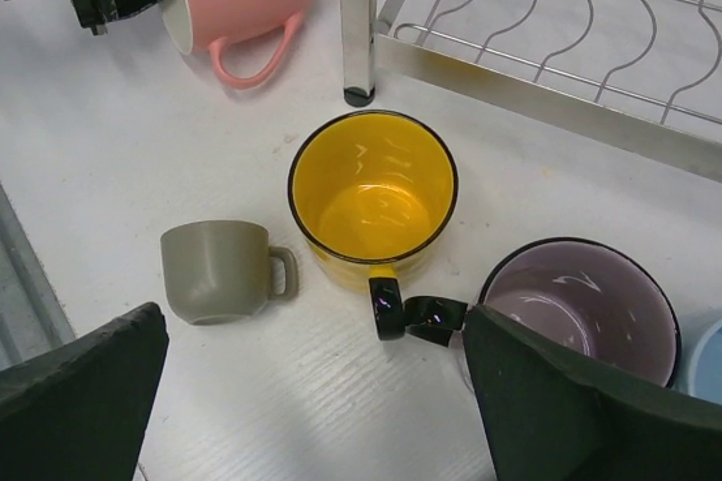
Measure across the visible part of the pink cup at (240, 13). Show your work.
True span ≈ 11.5 cm
Endpoints: (163, 13), (305, 13)
Apparent span = 305 − 163 = 142 px
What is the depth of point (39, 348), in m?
0.352
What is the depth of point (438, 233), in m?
0.252
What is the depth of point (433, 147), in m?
0.273
